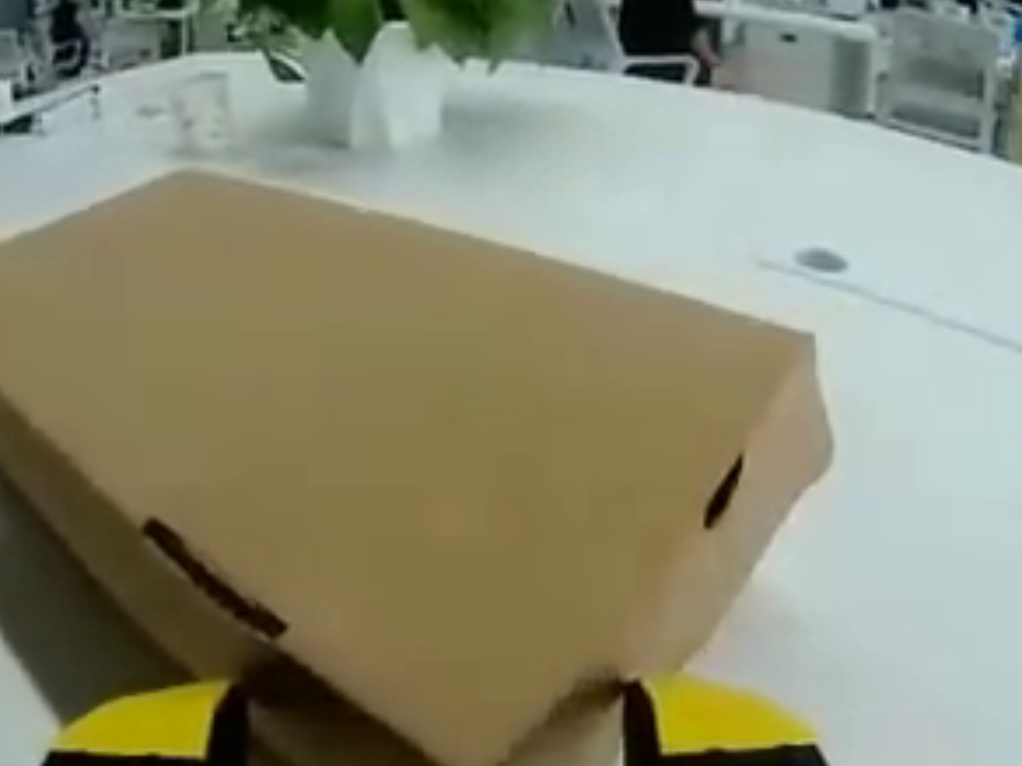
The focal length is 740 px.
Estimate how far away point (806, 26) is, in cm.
253.2
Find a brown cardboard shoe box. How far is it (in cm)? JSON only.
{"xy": [460, 480], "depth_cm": 13.9}
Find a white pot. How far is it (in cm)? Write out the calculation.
Position in the image: (379, 99)
Edges: (309, 95), (449, 81)
Size in pixels = sqrt((449 - 309)^2 + (95 - 81)^2) = 141 px
Actual size ≈ 14.5 cm
Distance = focal length * actual size / size in pixels = 740 * 14.5 / 141 = 76.1 cm
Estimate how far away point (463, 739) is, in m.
0.092
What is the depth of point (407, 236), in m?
0.239
